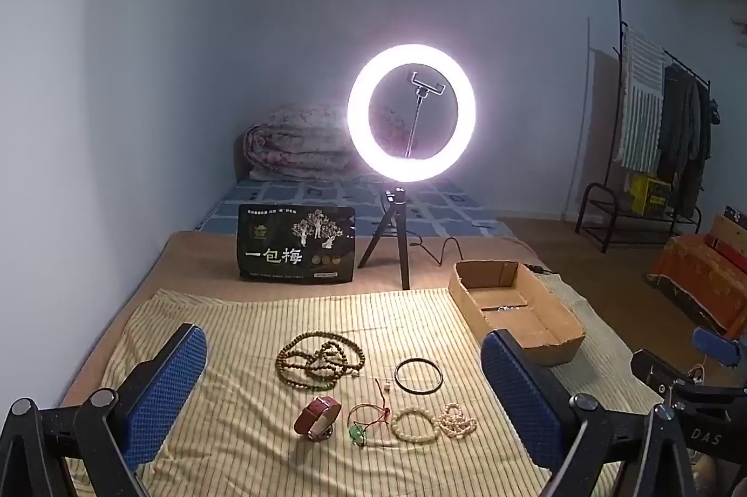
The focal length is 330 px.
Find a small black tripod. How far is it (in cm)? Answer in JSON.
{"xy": [397, 209], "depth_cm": 65.7}
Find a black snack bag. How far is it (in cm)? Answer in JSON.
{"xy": [292, 243], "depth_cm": 65.2}
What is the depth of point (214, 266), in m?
0.697
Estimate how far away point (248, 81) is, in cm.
148.8
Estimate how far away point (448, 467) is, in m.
0.300
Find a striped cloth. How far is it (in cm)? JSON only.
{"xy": [232, 472], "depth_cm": 28.6}
